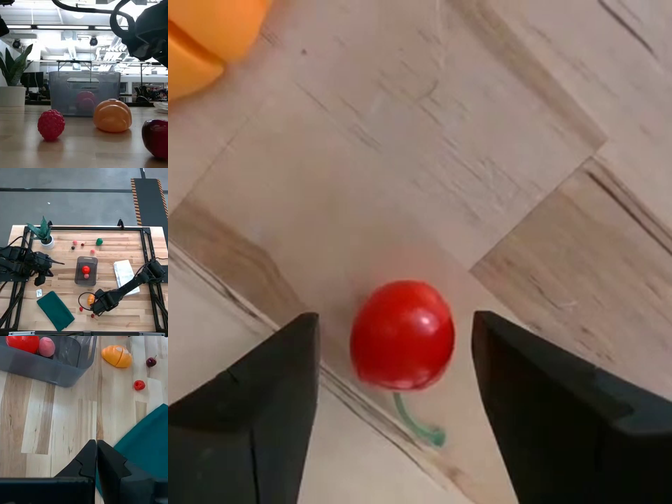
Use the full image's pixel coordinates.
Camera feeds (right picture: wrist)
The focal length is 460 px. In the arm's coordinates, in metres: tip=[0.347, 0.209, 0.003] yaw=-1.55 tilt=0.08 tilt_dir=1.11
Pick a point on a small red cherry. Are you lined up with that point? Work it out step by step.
Small red cherry: at (402, 335)
Going straight down, the gripper lands at: (402, 330)
Error right in the image: about 0.000 m
Error up in the image: about 0.005 m
Image right, in the arm's axes = (cos(yaw), sin(yaw)) = (cos(-1.55), sin(-1.55)) = (0.021, -1.000)
Image up, in the arm's axes = (-sin(yaw), cos(yaw)) = (1.000, 0.021)
Move = error right * image right + error up * image up = 0.000 * (0.021, -1.000) + 0.005 * (1.000, 0.021) = (0.005, 0.000) m
Target = tip + move = (0.347, 0.209) + (0.005, 0.000) = (0.352, 0.209) m
Distance to move = sqrt(0.005^2 + 0.000^2) = 0.005 m
Lined up (within 0.02 m)? 0.005 < 0.02, so yes
